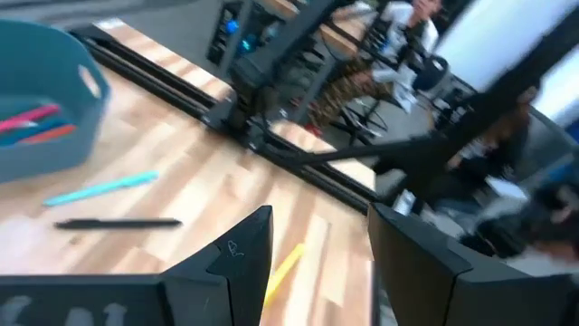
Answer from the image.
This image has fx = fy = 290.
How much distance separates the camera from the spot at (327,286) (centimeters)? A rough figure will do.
47 cm
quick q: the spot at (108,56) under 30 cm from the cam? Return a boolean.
false
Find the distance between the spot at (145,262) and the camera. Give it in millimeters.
368 mm
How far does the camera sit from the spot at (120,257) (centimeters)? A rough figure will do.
36 cm
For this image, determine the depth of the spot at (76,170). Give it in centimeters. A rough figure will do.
41 cm
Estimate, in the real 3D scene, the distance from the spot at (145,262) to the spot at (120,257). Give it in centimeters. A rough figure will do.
3 cm
